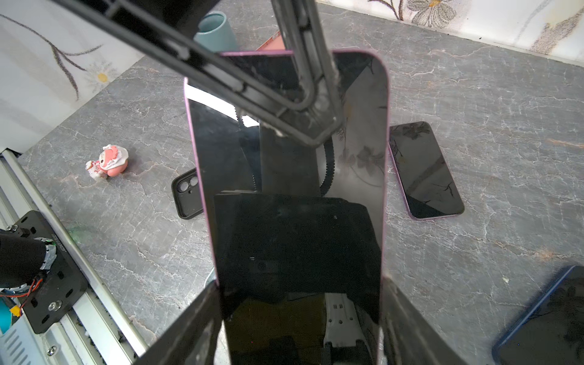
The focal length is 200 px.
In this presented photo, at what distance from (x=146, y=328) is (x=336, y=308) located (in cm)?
31.2

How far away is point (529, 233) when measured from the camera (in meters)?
0.260

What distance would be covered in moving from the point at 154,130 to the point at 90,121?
0.571 ft

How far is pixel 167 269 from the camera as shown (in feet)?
0.979

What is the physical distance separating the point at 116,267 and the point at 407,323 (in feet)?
1.316

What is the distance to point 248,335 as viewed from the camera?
90 mm

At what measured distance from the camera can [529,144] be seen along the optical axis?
0.309 meters

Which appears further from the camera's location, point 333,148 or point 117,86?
point 117,86

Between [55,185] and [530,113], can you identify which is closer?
[530,113]

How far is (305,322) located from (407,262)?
22.4 cm

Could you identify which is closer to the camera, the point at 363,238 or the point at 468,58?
the point at 363,238

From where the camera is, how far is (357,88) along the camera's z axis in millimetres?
77

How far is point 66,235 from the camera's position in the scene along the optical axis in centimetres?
34.1

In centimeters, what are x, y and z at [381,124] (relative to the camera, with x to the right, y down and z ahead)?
(3.2, -1.8, 8.0)

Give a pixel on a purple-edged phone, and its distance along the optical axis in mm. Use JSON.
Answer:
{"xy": [356, 158], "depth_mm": 81}

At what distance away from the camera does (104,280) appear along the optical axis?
0.991ft

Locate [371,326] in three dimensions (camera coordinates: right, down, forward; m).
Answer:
(0.031, 0.061, 0.089)

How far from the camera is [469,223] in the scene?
0.897 feet
